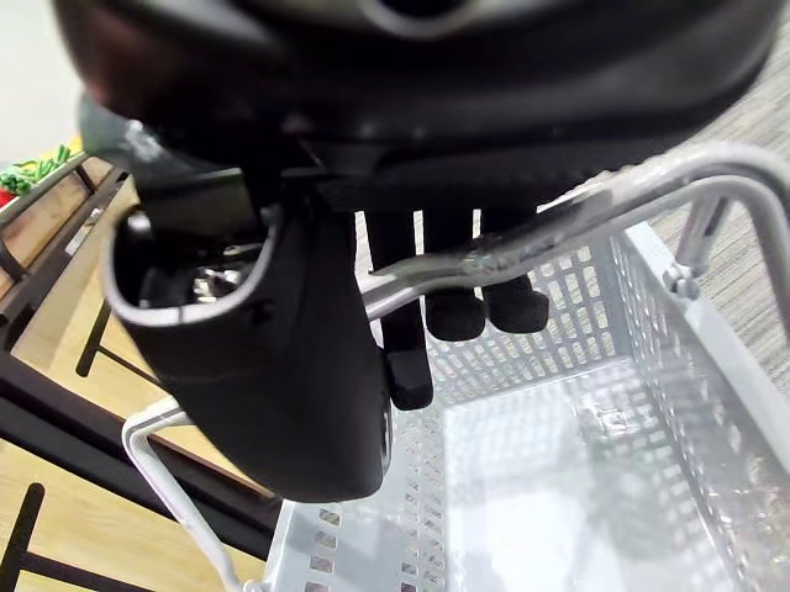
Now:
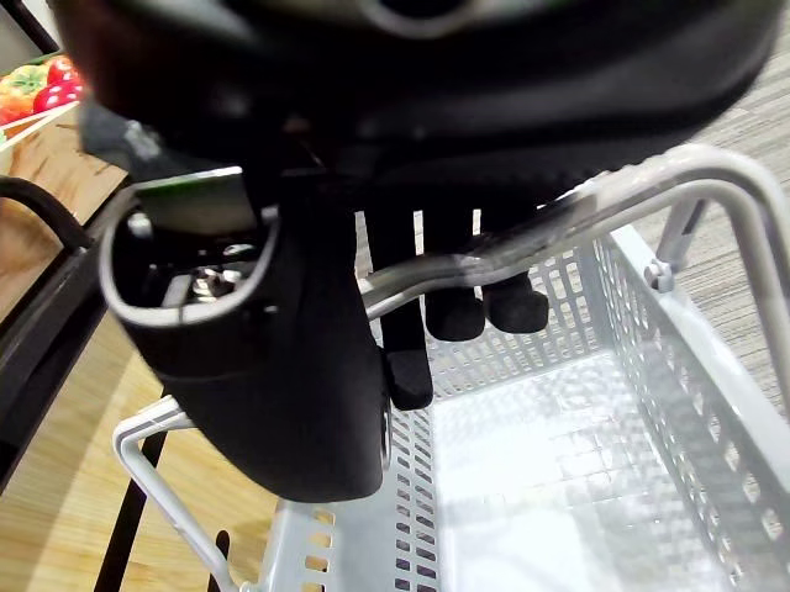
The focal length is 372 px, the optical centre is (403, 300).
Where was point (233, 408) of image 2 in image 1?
on the gripper
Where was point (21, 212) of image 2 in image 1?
out of view
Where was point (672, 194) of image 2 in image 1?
moved
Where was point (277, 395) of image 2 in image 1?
on the gripper
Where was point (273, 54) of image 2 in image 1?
on the gripper
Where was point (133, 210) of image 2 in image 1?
on the gripper
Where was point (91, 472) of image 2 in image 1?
out of view
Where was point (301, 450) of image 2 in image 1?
on the gripper
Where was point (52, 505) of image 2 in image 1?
out of view
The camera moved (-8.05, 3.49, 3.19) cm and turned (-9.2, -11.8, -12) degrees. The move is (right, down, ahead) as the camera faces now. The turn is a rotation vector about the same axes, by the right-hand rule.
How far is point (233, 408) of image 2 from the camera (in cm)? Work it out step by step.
Match in image 1: it moves with the camera, so can't triangulate
Depth ≈ 6.5 cm
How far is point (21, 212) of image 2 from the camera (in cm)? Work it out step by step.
Match in image 1: out of view, so can't triangulate
Depth ≈ 26.0 cm
